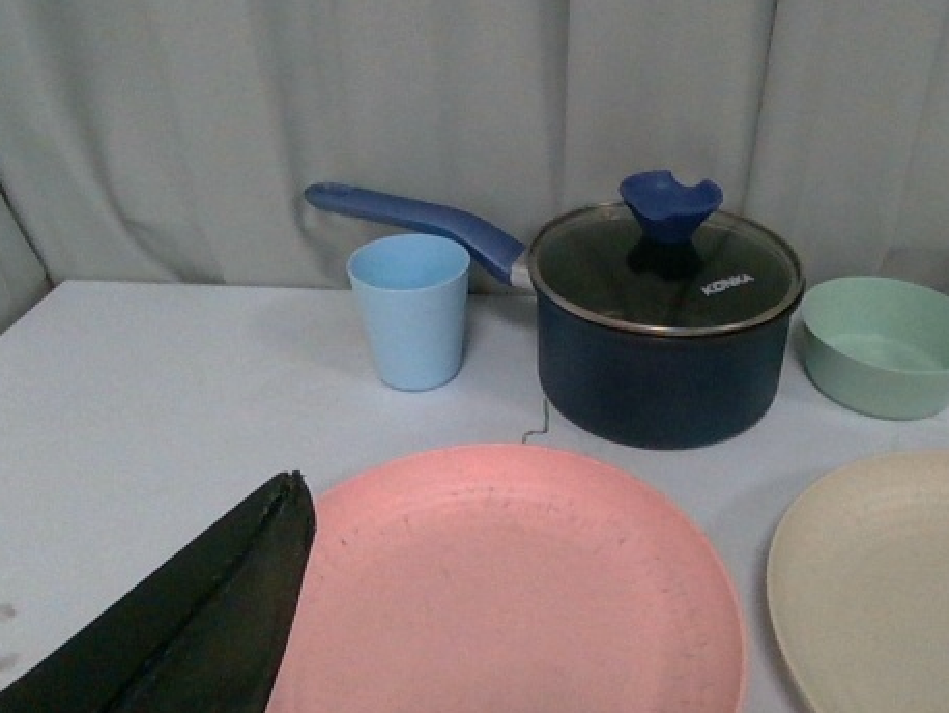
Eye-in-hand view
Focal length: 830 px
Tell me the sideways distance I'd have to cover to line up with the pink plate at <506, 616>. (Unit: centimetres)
Probably 3.3 cm to the left.
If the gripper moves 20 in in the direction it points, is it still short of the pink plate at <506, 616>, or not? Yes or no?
No
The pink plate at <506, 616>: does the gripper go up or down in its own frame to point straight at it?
The gripper should go down.
